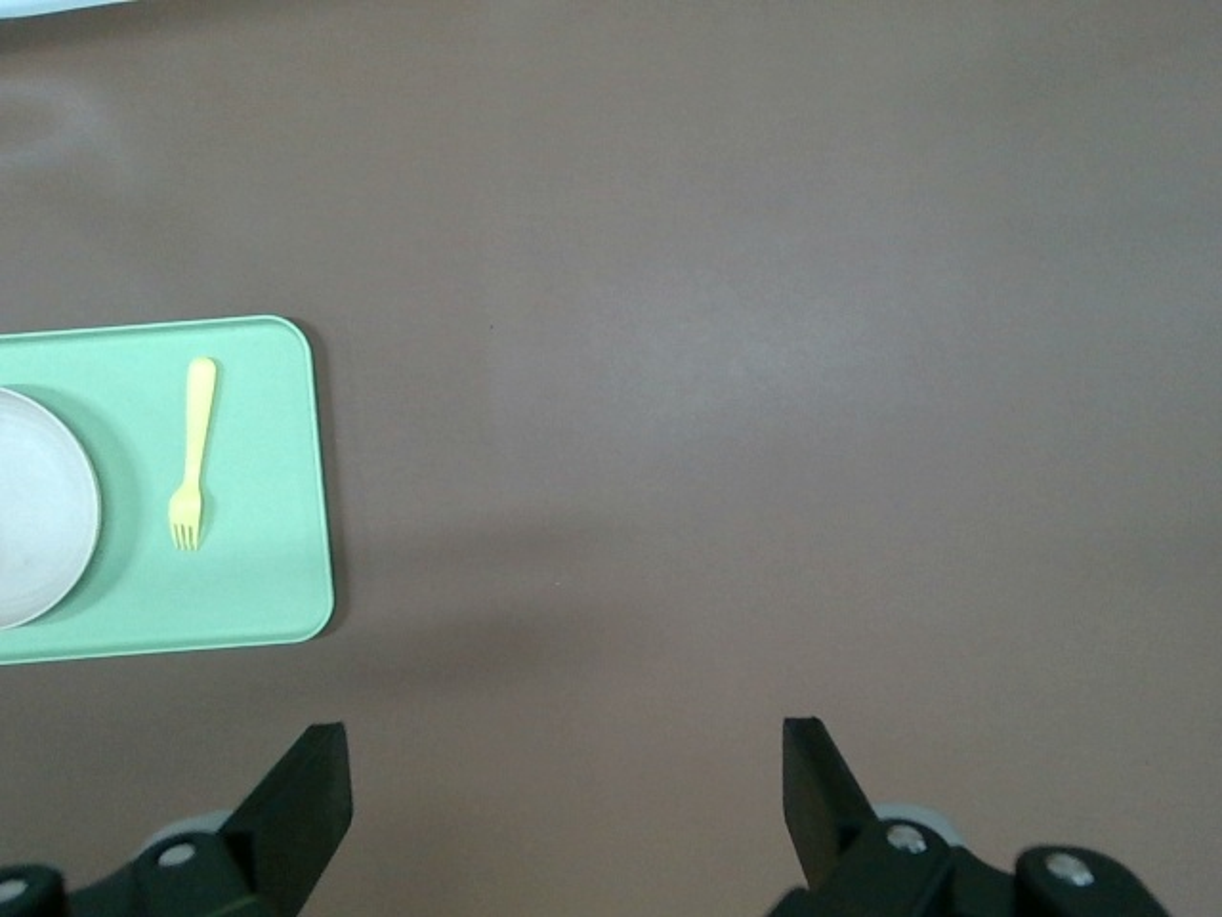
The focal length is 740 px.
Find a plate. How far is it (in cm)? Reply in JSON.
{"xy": [41, 507], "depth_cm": 59.6}
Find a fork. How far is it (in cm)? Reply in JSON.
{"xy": [193, 453], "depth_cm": 59.7}
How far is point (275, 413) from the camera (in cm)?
59.7
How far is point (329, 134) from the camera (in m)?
0.589
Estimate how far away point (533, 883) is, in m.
0.620
